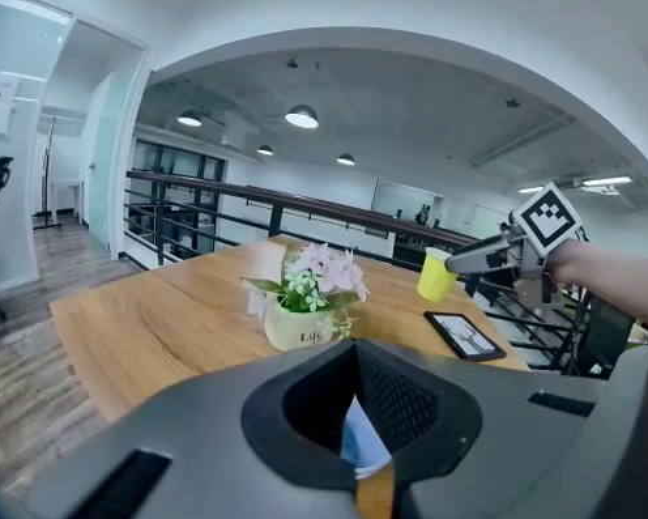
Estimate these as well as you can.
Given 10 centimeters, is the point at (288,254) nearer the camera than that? nope
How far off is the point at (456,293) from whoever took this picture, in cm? roughly 75.8 centimeters
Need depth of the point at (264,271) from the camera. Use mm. roughly 624 millimeters
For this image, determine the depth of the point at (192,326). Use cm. roughly 33.0 centimeters
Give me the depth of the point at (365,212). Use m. roughly 1.089 meters
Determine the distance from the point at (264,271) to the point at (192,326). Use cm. roughly 31.1 centimeters
